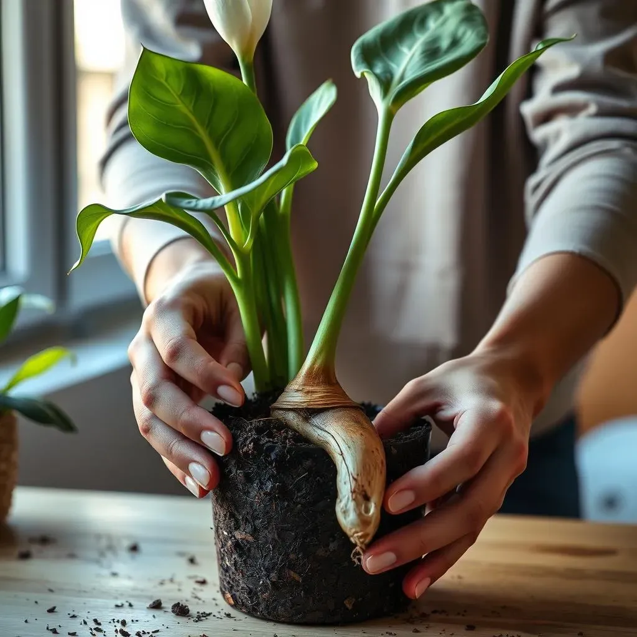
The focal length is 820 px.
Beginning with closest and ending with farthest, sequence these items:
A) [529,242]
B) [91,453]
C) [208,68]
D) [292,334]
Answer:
[208,68], [292,334], [529,242], [91,453]

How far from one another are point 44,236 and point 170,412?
93cm

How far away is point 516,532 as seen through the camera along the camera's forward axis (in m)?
0.81

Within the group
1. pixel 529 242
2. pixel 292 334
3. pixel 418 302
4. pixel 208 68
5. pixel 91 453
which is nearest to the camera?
pixel 208 68

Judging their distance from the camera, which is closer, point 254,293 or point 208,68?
point 208,68

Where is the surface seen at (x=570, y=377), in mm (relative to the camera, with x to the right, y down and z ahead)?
(323, 75, 1059)

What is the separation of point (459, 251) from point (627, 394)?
1.42 m

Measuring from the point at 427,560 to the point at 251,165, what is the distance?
0.29 metres

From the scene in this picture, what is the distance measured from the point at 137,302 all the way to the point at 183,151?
1245 millimetres

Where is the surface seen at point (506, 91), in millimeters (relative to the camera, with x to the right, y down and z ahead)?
(117, -142, 516)

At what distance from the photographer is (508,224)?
1027 mm

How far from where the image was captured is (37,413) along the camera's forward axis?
2.65ft

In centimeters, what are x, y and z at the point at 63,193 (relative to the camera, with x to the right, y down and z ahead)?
(-44, -22, 143)

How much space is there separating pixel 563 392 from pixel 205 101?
2.28 feet

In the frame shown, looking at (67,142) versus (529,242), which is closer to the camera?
(529,242)

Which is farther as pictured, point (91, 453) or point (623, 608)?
point (91, 453)

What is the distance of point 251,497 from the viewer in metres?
0.54

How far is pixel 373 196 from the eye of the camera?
564mm

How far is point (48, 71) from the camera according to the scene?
1361 millimetres

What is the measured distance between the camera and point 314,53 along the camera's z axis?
0.95m

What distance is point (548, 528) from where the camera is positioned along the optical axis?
0.82 m

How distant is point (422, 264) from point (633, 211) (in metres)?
0.29

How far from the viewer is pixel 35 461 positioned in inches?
45.6
